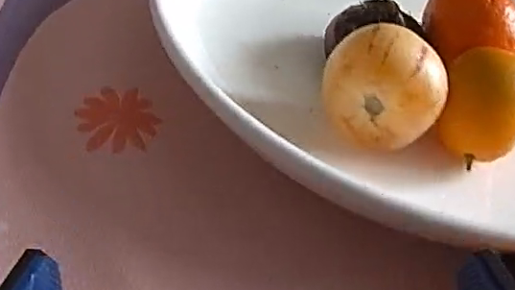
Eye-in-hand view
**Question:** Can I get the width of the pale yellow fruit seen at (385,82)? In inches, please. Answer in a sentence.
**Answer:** It measures about 1.6 inches.

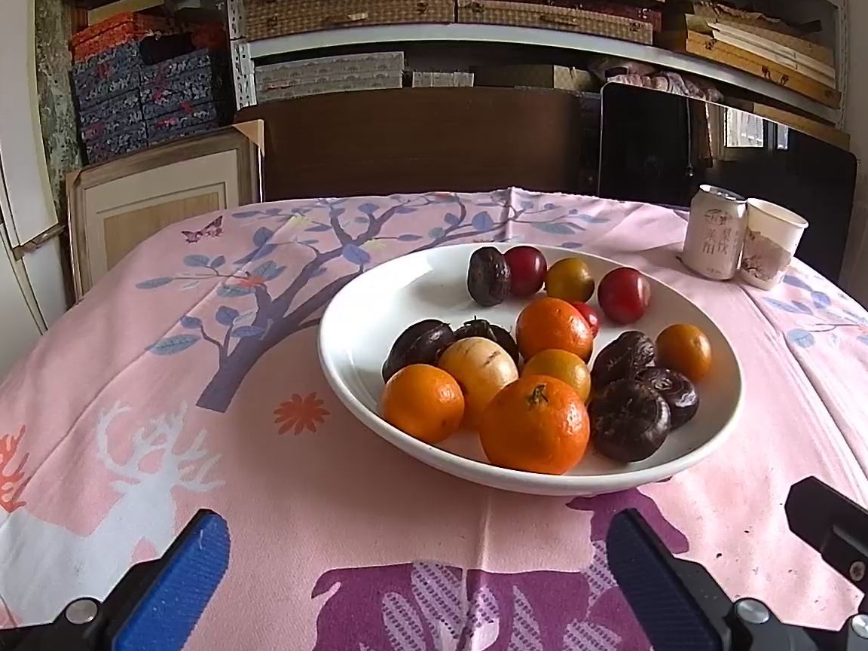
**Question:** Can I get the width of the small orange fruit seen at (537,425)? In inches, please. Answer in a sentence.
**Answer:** It measures about 1.7 inches.

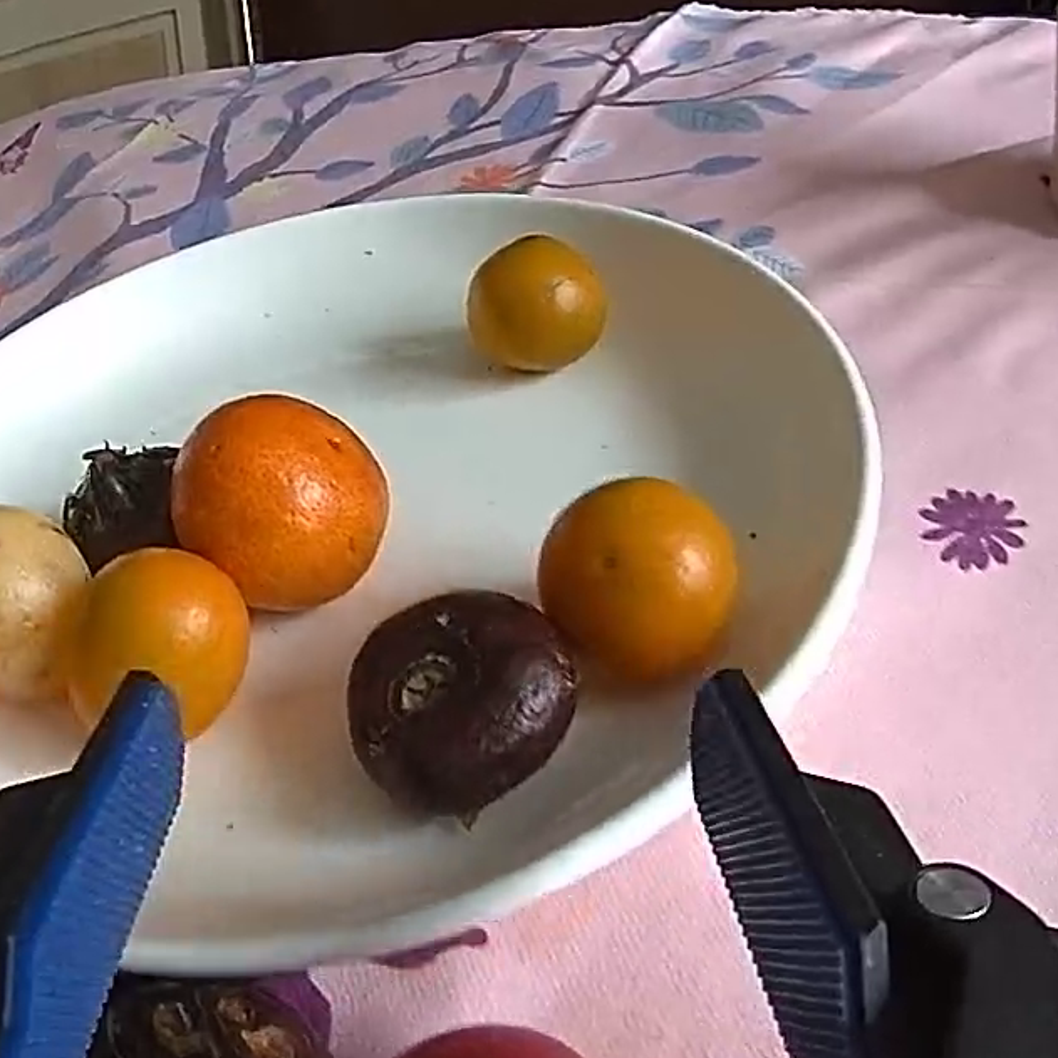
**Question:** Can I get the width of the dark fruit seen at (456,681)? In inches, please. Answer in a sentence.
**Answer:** It measures about 1.6 inches.

